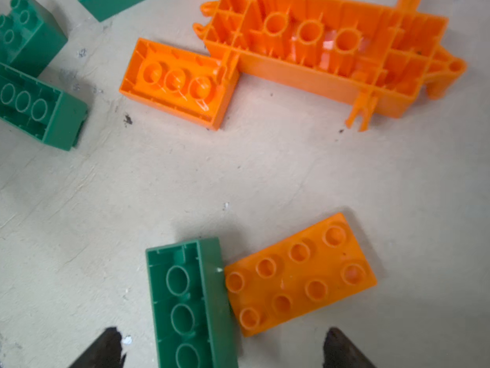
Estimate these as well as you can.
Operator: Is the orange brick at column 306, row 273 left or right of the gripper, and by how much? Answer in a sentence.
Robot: The side-to-side move that centers the gripper on the orange brick at column 306, row 273 is 39 millimetres to the right.
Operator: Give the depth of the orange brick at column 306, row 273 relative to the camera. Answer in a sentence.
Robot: The camera sees the orange brick at column 306, row 273 at a depth of 119 millimetres.
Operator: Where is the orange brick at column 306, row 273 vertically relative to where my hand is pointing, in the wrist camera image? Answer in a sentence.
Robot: The tool-frame vertical offset from the gripper line to the orange brick at column 306, row 273 comes out to 6 millimetres up.
